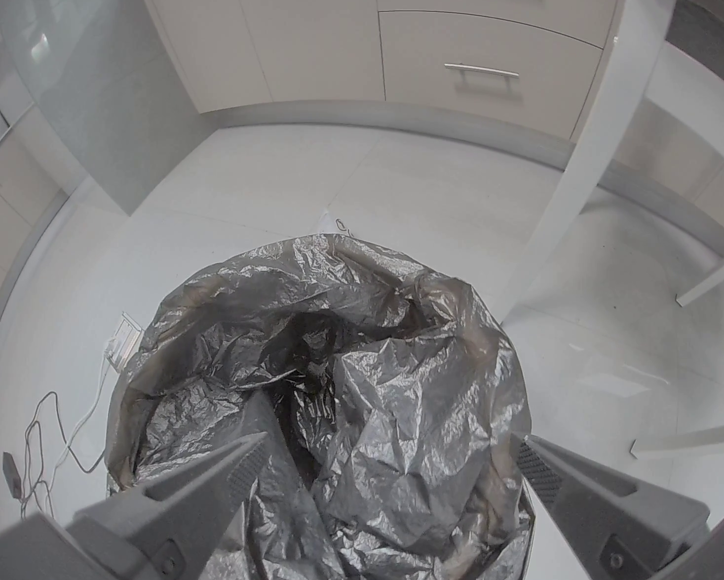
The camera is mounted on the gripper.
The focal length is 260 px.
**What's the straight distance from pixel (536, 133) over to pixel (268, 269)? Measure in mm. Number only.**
688

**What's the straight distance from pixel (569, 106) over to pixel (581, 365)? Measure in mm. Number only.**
526

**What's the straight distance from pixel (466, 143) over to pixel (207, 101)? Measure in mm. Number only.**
926

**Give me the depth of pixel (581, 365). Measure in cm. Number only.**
31.3

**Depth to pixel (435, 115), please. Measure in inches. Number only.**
23.3

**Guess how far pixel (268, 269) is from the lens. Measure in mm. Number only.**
146

